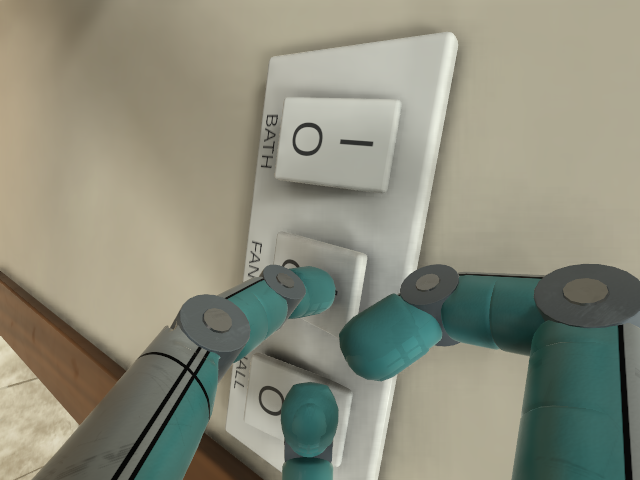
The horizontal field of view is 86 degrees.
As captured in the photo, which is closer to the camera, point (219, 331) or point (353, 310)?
point (219, 331)

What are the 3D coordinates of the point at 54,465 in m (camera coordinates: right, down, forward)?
(-0.037, 0.031, 0.047)

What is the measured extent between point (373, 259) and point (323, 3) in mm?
123

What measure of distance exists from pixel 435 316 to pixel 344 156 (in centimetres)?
7.6

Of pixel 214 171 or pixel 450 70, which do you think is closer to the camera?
pixel 450 70

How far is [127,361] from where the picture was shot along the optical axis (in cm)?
27.2

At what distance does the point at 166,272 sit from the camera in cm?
23.8

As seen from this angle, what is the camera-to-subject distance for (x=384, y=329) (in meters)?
0.086

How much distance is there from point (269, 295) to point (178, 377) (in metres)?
0.039

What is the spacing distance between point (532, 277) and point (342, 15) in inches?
5.54

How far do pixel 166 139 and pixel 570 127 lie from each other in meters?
0.227

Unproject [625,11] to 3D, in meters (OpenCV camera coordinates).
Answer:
(0.091, -0.068, 0.101)

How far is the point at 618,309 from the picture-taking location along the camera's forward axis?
61 millimetres

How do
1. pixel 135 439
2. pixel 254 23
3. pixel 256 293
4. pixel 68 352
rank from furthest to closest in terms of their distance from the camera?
pixel 68 352, pixel 254 23, pixel 256 293, pixel 135 439

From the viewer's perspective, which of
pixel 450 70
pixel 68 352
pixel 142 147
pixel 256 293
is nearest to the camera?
pixel 256 293

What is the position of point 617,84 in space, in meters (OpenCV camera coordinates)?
(0.090, -0.047, 0.103)

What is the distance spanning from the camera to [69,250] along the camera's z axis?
32.9cm

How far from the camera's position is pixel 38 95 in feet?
1.196

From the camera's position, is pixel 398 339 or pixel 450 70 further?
pixel 450 70

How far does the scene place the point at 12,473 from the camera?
3.372 feet

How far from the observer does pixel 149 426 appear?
54 millimetres

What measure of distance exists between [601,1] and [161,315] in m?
0.274

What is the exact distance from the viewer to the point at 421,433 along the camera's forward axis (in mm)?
139
